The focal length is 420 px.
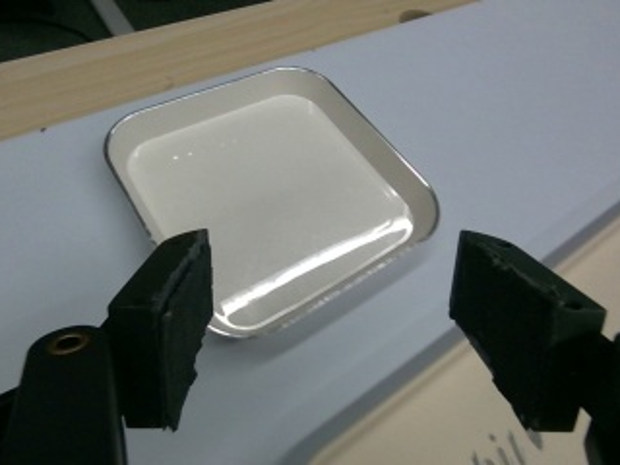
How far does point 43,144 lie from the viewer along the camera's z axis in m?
0.240

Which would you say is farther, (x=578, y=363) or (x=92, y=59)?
(x=92, y=59)

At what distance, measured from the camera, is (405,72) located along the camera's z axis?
331 mm

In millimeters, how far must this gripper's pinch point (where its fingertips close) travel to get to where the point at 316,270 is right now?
117

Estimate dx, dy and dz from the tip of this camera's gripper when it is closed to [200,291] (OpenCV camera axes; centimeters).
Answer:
(-3.0, 0.6, -2.5)

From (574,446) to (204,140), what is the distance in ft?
0.843

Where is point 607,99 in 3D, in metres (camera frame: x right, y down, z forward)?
(0.249, -0.111, 0.358)

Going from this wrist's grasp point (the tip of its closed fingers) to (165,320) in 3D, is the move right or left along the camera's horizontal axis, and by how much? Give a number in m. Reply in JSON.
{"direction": "left", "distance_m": 0.030}

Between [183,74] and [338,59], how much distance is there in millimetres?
120

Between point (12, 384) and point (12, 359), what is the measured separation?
1.1 centimetres

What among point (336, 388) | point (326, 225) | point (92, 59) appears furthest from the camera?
point (92, 59)

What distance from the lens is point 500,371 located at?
3.25 inches

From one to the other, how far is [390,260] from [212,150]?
0.419 ft

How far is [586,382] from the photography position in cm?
7.1

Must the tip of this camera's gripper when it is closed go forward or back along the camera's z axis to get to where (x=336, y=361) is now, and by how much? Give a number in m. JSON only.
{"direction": "forward", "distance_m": 0.093}

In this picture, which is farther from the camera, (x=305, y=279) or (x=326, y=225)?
(x=326, y=225)

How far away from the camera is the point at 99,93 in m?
0.295

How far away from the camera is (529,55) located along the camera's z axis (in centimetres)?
37.4

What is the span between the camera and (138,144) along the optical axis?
0.251 m

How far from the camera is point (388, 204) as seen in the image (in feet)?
0.857

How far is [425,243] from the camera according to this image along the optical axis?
25.0 cm

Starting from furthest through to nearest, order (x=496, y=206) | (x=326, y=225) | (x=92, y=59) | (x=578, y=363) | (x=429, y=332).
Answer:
(x=92, y=59) > (x=496, y=206) > (x=326, y=225) > (x=429, y=332) > (x=578, y=363)

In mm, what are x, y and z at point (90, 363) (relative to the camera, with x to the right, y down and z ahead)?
(-32, 19, 60)

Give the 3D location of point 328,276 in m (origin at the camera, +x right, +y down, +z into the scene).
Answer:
(0.010, 0.024, 0.229)

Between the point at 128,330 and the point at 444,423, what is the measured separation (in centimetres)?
17.6

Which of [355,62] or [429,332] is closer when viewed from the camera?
[429,332]

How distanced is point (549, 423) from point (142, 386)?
0.227ft
